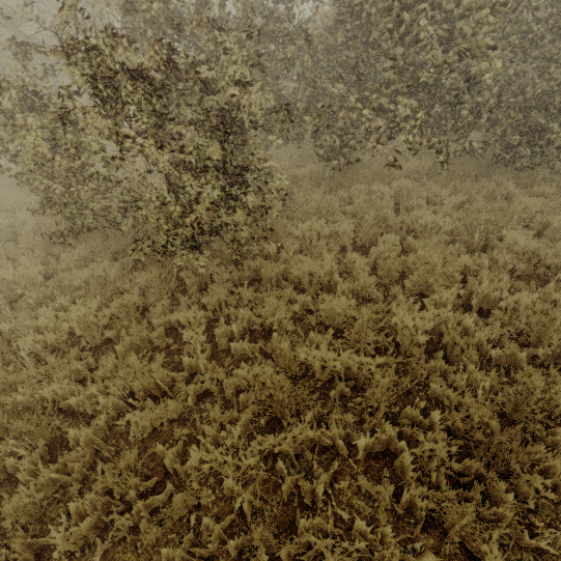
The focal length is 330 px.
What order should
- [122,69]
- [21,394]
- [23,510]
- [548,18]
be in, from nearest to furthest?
[122,69] < [23,510] < [21,394] < [548,18]

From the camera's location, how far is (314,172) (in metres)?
8.28

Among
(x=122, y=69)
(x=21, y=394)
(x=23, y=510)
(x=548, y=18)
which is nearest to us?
(x=122, y=69)

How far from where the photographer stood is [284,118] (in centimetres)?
486

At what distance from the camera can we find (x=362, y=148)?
8.41 meters

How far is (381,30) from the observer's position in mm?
5177

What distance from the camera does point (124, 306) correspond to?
17.6 feet

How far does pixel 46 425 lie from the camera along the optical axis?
3741mm

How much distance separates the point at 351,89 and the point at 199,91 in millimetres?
4779

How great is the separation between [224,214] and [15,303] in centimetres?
426

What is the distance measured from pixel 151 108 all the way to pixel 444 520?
5.32 metres

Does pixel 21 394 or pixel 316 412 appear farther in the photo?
pixel 21 394

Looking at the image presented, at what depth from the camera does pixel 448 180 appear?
7.93 metres

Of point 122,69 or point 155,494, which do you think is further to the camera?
point 155,494

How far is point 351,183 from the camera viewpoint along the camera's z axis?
8134mm

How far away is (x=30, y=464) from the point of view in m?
3.57

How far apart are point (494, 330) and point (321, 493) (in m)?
3.01

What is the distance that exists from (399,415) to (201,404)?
2426 millimetres

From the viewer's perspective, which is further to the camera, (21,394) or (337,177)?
(337,177)

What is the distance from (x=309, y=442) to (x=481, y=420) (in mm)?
1787

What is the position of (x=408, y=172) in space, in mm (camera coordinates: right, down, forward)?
(3264, -2796, 8584)

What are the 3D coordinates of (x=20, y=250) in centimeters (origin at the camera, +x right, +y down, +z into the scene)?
(-529, -62, 645)

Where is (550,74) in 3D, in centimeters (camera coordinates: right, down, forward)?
(528, -407, 659)
